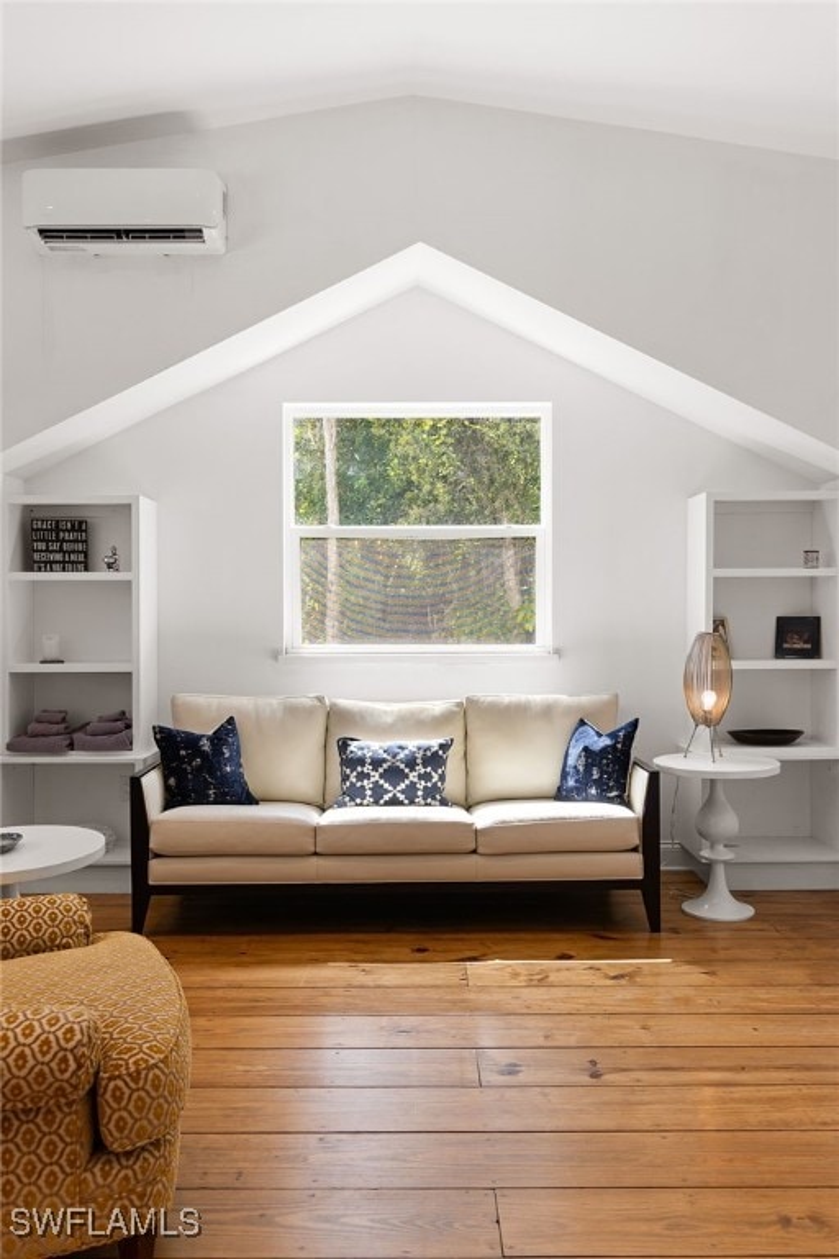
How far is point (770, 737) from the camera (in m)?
4.734
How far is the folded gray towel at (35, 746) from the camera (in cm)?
459.0
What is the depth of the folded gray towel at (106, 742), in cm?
461.7
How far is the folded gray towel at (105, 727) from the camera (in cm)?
468.4
